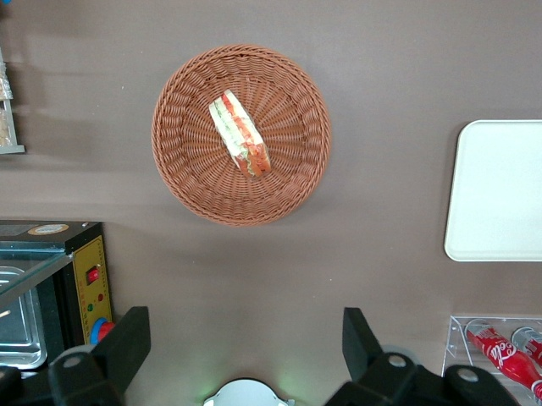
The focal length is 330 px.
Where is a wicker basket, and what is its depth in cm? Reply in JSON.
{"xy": [182, 161], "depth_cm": 58.1}
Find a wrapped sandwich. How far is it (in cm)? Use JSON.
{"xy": [239, 133], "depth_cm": 48.3}
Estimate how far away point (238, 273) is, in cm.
65.3
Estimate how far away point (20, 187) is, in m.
0.617
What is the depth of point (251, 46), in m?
0.502
